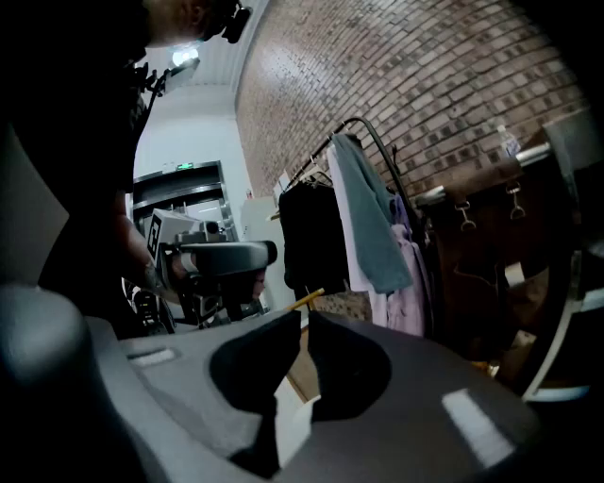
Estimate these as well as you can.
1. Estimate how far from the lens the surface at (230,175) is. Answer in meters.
2.554 meters
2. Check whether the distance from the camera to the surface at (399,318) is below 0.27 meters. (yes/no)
no
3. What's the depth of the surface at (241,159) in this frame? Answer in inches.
104.7 inches
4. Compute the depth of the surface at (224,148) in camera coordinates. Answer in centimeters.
253.2 centimeters
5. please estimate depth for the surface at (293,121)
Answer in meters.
1.132 meters
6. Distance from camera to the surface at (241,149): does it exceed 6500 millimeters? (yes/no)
no
